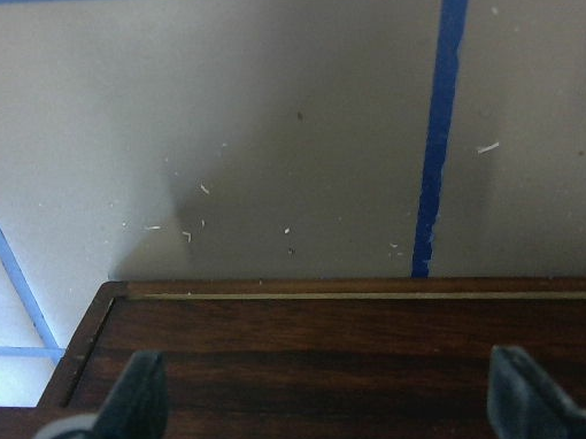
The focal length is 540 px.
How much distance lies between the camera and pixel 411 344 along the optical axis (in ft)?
0.865

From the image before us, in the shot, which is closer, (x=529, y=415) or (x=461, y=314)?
(x=529, y=415)

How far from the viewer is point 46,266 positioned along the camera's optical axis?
31.4 centimetres

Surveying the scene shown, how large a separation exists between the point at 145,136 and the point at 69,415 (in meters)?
0.133

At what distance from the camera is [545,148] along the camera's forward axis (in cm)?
24.4

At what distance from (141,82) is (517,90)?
0.162 meters

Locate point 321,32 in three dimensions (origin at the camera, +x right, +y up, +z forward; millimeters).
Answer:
(11, 76, 219)

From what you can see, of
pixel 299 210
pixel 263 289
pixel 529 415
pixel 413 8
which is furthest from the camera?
pixel 263 289

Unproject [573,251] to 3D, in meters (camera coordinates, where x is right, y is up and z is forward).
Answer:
(0.145, -0.016, 0.279)

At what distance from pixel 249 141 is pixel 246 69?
35 mm

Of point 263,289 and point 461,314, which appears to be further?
point 263,289

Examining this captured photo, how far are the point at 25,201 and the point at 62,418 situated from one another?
0.116 meters

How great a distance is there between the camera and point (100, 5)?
0.219 metres

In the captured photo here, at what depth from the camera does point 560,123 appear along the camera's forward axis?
0.236m

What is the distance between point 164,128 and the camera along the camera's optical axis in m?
0.252

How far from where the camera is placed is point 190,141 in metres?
0.255

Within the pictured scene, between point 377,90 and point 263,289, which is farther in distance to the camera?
point 263,289

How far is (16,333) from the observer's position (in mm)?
355

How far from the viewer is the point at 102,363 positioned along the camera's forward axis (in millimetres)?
266

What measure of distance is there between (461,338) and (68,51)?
0.226 m

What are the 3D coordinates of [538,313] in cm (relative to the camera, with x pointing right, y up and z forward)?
(12.5, -4.8, 27.4)

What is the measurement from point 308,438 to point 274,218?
4.28 inches

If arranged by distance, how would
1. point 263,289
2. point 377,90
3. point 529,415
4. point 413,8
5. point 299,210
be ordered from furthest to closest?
point 263,289 > point 299,210 > point 377,90 > point 413,8 > point 529,415
